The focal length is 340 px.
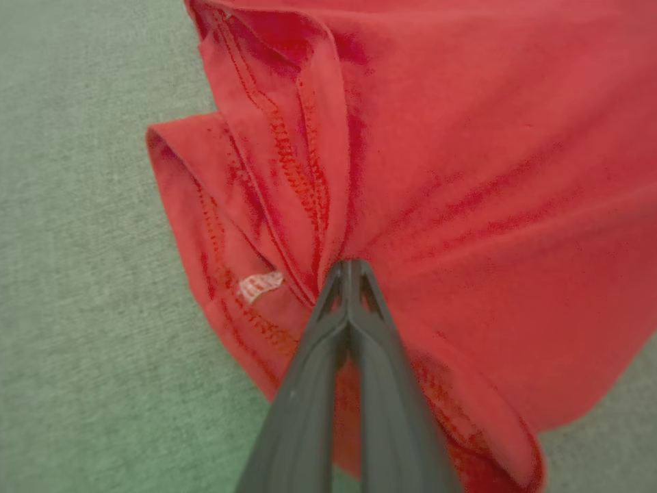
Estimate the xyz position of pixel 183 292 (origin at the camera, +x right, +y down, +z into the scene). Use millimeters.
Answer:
(-45, 14, 105)

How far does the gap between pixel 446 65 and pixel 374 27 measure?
31 millimetres

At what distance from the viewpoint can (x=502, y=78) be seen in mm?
123

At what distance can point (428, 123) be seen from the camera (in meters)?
0.116

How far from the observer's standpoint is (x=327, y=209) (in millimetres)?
106

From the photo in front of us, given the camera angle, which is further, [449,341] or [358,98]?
[358,98]

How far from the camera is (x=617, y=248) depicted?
0.348 ft

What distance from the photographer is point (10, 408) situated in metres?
0.094

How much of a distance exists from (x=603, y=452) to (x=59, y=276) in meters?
0.174

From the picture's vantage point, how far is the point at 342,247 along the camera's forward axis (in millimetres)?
105

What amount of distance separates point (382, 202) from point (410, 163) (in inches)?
0.68

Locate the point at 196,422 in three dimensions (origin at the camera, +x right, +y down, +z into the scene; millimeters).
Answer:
(-37, 49, 92)

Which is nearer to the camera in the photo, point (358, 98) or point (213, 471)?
point (213, 471)

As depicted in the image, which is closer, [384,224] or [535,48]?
[384,224]

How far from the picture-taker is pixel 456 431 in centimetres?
8.7

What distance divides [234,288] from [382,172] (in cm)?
6.0

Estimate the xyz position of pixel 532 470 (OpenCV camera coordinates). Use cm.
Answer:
(5.6, 6.1, 8.3)

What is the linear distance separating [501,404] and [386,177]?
0.252ft

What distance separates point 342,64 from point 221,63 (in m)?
0.050

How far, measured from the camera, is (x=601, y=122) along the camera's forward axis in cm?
12.1

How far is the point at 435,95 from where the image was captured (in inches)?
4.71
